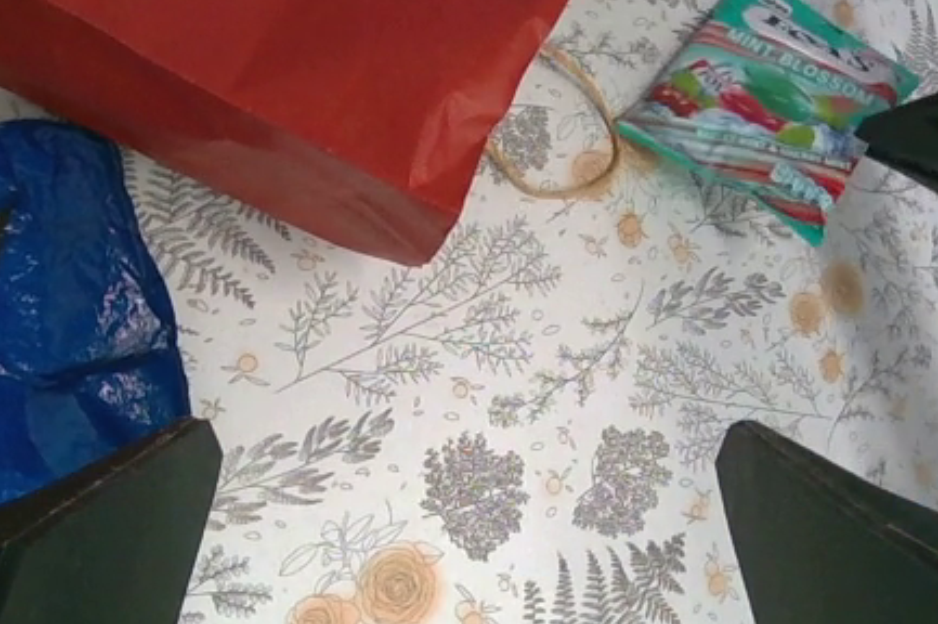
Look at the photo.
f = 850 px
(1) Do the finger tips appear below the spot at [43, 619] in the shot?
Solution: no
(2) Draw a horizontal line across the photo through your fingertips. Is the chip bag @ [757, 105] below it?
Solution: no
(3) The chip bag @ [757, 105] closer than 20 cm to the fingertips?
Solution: no
